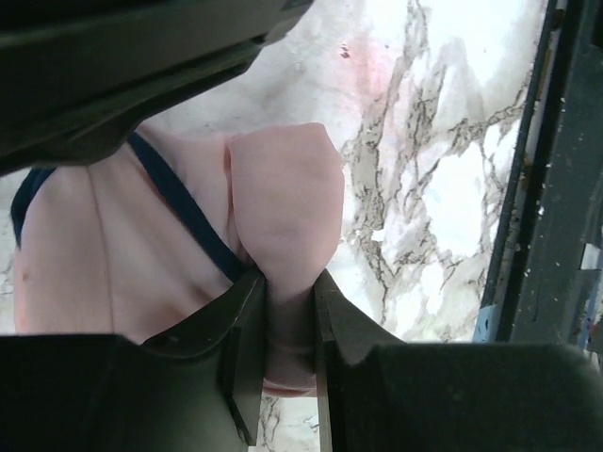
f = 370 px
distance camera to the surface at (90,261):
4.9 inches
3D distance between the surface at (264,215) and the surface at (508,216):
5.9 inches
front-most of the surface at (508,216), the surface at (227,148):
the surface at (227,148)
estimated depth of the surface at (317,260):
5.0 inches
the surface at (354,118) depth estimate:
6.4 inches
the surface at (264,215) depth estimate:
4.9 inches
